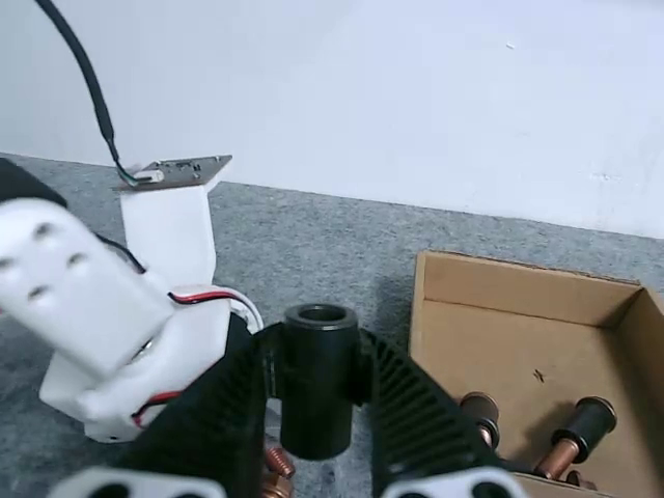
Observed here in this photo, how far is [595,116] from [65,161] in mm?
504

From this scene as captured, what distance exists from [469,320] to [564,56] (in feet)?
0.77

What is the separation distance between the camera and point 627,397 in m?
0.28

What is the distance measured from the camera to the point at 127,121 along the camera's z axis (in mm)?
449

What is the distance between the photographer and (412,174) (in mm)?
451

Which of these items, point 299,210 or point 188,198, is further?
point 299,210

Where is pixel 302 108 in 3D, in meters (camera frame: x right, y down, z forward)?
(-0.038, -0.128, 0.425)

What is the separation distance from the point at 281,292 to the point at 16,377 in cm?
15.9

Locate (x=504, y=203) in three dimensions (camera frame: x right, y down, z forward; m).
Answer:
(0.157, -0.044, 0.458)

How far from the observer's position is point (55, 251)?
4.60 inches

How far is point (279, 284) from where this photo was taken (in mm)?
338

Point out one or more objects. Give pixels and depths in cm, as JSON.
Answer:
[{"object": "black sleeve", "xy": [316, 384], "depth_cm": 11.7}]

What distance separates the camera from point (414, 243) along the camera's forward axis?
404 mm

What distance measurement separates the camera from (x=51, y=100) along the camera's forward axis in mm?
445

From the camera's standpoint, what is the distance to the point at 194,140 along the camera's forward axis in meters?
0.45

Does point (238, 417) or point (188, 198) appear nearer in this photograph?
point (238, 417)

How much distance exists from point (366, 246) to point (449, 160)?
12.3cm

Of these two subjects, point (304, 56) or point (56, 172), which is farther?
point (56, 172)
